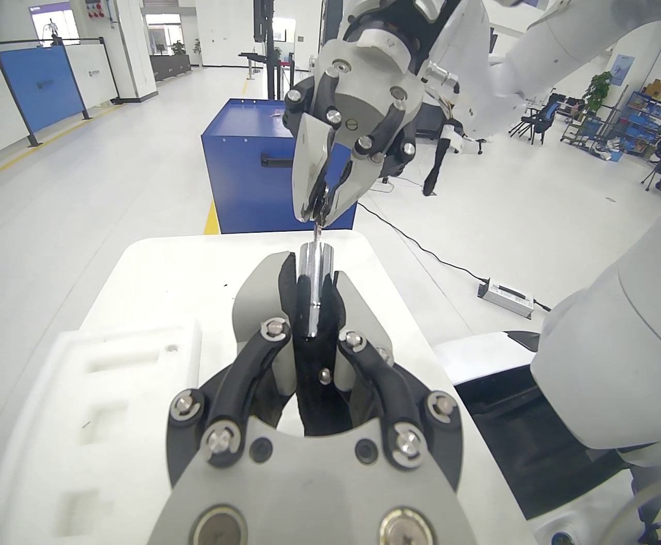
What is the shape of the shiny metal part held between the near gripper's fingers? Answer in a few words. A cylinder
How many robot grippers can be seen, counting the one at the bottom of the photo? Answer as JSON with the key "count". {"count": 2}
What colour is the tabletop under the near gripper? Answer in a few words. White
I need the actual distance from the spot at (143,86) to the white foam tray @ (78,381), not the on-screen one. Roughly 6612 mm
